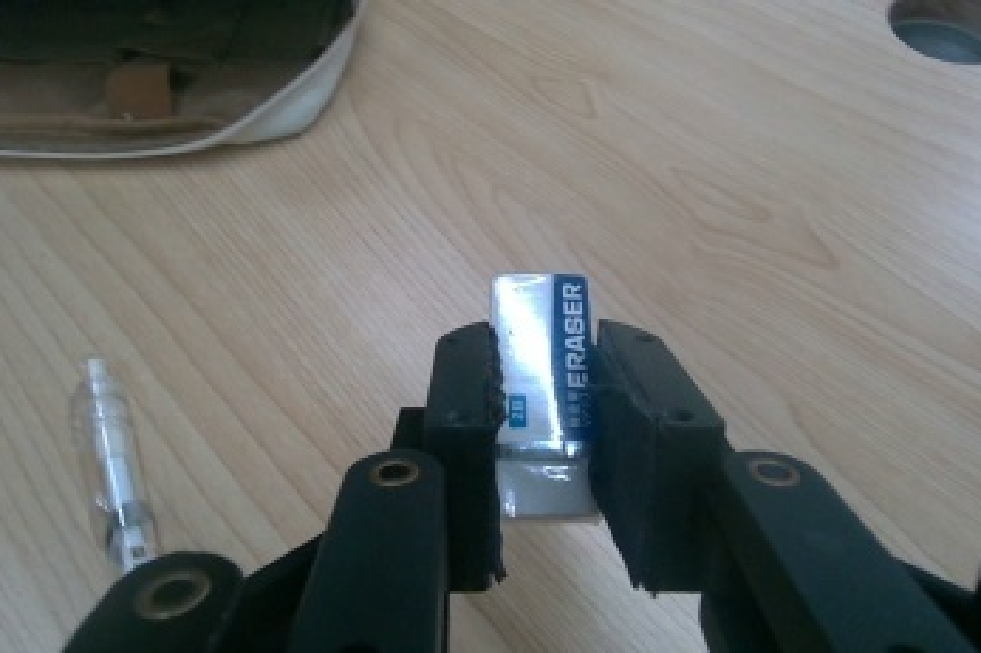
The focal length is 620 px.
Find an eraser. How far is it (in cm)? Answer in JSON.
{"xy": [544, 371], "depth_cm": 8.9}
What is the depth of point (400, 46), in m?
0.25
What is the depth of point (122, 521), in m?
0.16
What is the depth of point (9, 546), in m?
0.17
